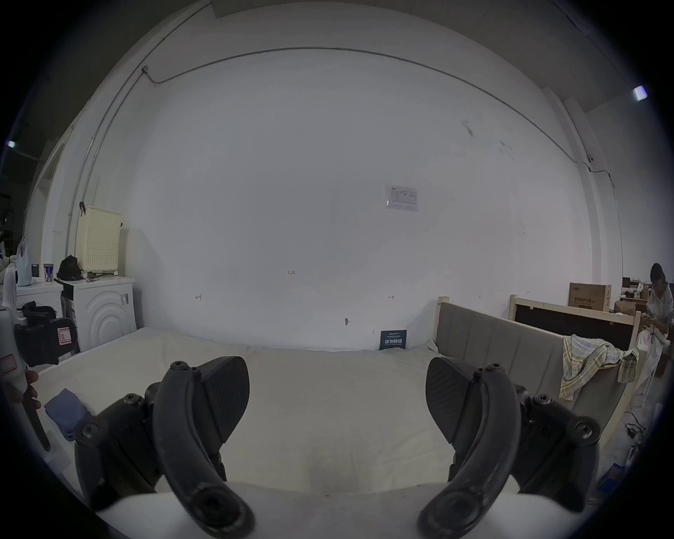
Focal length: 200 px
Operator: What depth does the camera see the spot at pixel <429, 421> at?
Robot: Estimated at 0.475 m.
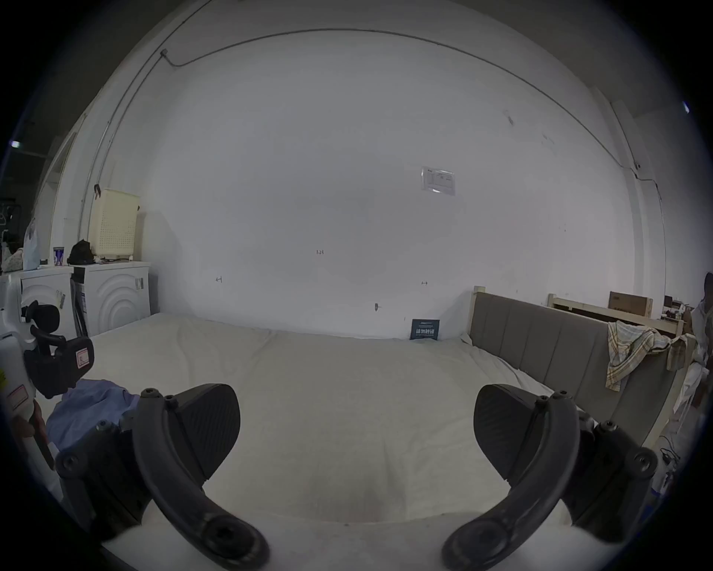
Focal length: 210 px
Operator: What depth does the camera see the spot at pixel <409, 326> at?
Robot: Estimated at 1.205 m.
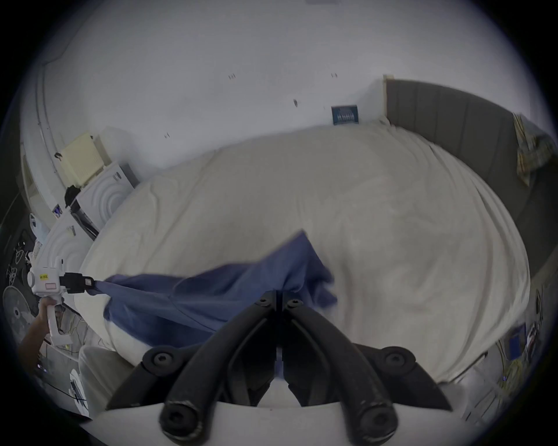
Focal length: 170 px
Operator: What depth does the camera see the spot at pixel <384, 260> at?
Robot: Estimated at 0.244 m.
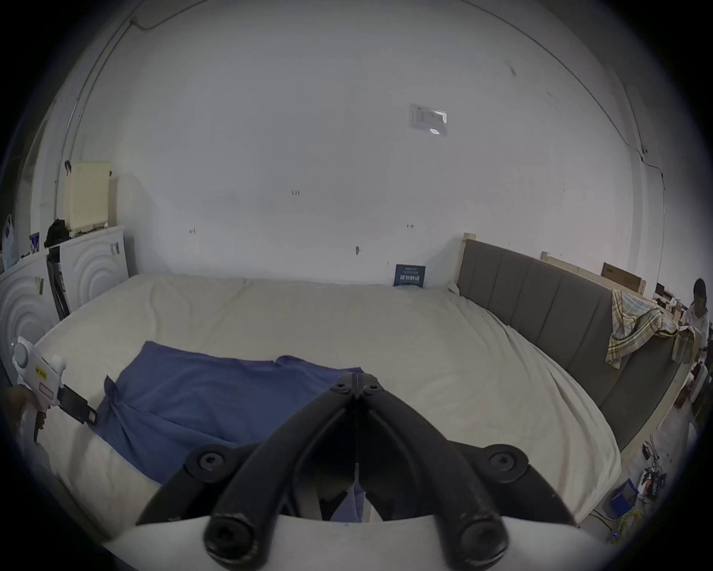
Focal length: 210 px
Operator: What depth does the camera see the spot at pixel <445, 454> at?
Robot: Estimated at 0.047 m.
